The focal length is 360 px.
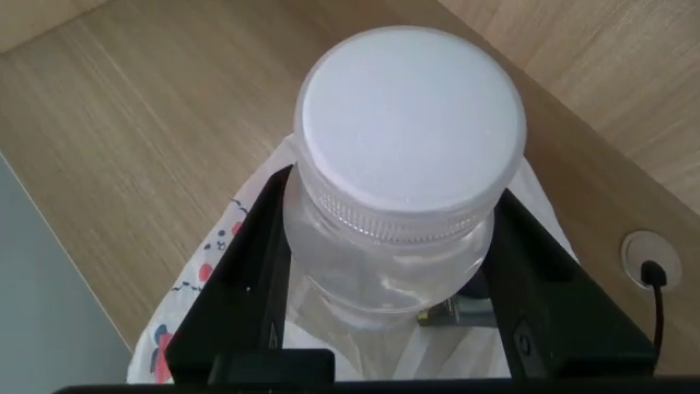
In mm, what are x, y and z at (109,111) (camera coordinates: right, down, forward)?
(-231, -81, 341)

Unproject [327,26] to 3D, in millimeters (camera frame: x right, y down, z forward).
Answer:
(-24, -185, 389)

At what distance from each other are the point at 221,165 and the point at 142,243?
0.093 meters

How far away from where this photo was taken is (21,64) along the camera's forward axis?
1.159 ft

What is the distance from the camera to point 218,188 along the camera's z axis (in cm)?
32.1

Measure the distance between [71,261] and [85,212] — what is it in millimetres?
42

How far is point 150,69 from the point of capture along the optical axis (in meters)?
0.359

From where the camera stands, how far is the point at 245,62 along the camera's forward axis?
1.207 ft

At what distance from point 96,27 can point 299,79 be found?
0.223 m

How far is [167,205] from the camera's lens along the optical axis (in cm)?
31.3

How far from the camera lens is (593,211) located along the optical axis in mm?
339

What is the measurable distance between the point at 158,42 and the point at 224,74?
8.3 centimetres

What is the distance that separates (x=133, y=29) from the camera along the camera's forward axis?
375mm

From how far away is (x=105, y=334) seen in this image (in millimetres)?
278

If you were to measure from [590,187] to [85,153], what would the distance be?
0.480 meters

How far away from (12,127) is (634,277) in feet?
1.936

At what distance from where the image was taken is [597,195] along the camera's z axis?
34.5 centimetres

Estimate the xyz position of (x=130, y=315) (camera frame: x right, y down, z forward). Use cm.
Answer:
(-17.4, 9.6, 28.1)
